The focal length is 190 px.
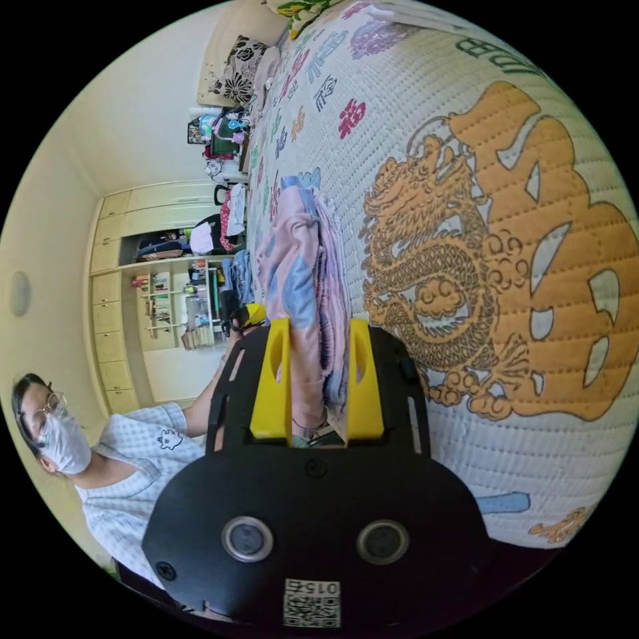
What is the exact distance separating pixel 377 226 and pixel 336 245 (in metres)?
0.058

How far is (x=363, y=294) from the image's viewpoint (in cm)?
15.9

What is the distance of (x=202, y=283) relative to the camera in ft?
8.606

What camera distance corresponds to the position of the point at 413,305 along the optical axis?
0.372ft

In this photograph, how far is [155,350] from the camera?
2.541 m

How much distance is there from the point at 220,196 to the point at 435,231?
2425 mm

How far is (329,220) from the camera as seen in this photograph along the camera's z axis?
0.180 m

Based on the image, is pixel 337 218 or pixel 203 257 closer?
pixel 337 218

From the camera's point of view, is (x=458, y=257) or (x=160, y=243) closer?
(x=458, y=257)

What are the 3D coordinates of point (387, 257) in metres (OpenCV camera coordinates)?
(0.054, -0.051, 0.127)

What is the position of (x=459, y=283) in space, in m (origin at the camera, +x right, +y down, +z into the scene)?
(0.077, -0.023, 0.081)

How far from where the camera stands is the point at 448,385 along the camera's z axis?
91mm

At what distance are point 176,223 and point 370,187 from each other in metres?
3.153

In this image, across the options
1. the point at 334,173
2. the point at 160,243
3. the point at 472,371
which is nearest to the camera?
the point at 472,371

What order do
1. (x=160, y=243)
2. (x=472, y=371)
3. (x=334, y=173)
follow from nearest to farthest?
1. (x=472, y=371)
2. (x=334, y=173)
3. (x=160, y=243)

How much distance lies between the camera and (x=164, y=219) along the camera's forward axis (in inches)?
76.32

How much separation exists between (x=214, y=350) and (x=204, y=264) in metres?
1.435

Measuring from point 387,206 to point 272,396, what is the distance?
0.144 meters

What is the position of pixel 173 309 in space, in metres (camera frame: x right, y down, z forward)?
(-2.384, -0.271, 2.613)

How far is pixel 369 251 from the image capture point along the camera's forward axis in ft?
0.469

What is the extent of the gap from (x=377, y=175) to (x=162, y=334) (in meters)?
3.645

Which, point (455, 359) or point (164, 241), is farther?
point (164, 241)

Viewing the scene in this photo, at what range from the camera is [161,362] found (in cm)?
258.7
